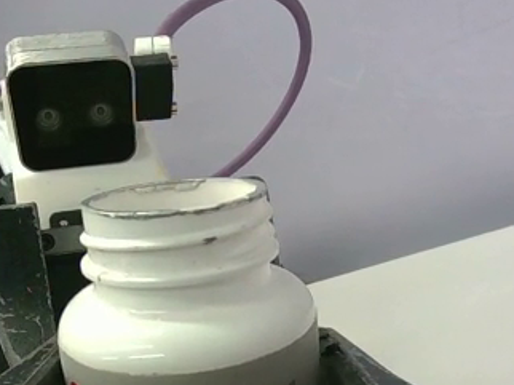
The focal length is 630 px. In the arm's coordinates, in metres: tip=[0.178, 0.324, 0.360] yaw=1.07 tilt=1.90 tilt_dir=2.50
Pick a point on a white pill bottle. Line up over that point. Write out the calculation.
White pill bottle: pixel (190, 341)
Spot straight below the gripper: below the picture
Error right in the picture ≈ 0.010 m
Error up in the picture ≈ -0.037 m (measured in the arm's xy plane; from this camera angle, the point appears above the landing spot)
Picture right, in the arm's axes = (cos(yaw), sin(yaw)) = (cos(1.07), sin(1.07)) = (0.480, 0.877)
Picture up, in the arm's axes = (-sin(yaw), cos(yaw)) = (-0.877, 0.480)
Move = error right * picture right + error up * picture up = 0.010 * (0.480, 0.877) + (-0.037) * (-0.877, 0.480) = (0.037, -0.009) m
New position = tip + move = (0.178, 0.324) + (0.037, -0.009) = (0.215, 0.315) m
Distance to move = sqrt(0.037^2 + (-0.009)^2) = 0.038 m
Lined up already (within 0.02 m)? 0.038 >= 0.02, so no
